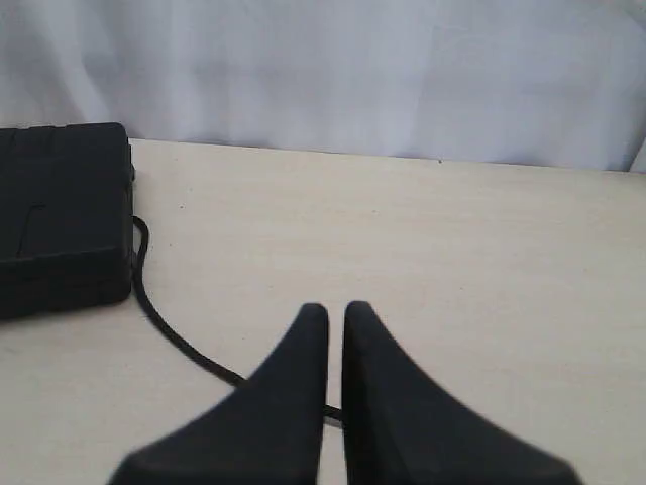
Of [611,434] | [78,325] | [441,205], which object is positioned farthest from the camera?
[441,205]

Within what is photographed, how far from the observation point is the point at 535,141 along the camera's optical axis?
701 millimetres

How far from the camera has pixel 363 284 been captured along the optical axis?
1.505 ft

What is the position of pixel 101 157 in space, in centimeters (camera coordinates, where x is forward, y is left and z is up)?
(51.0, 22.4, 6.7)

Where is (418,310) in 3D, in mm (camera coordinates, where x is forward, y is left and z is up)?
(431, -83, -76)

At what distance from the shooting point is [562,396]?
0.359 meters

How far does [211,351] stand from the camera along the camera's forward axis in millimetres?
378

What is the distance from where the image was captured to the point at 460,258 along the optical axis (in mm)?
505

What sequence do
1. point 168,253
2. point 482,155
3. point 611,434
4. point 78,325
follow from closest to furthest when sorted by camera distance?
1. point 611,434
2. point 78,325
3. point 168,253
4. point 482,155

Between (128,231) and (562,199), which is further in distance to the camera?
(562,199)

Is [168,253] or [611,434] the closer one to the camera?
[611,434]

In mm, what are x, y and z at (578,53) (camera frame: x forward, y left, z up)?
(636, -325, 215)

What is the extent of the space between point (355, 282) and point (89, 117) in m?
0.497

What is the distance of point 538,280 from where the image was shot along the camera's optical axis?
480 millimetres

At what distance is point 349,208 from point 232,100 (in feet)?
0.813

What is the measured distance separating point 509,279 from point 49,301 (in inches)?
15.79

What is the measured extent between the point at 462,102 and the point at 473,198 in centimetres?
14.3

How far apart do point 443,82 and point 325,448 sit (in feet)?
1.652

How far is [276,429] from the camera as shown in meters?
0.063

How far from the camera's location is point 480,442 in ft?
0.201

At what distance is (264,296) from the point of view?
436mm

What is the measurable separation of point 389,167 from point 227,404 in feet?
2.088

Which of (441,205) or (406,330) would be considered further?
(441,205)
